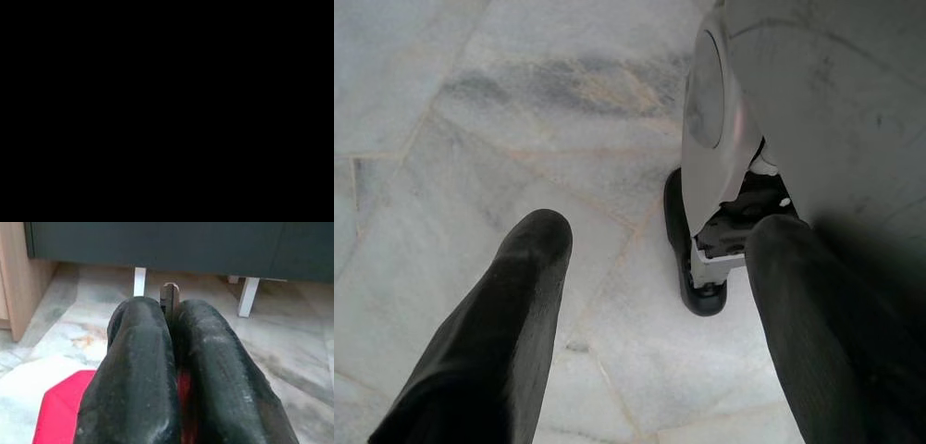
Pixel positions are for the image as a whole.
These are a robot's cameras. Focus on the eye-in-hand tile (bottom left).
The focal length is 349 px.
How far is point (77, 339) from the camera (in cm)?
112.4
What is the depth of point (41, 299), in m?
1.268
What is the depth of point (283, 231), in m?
1.018
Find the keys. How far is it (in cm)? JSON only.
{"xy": [168, 296], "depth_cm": 9.5}
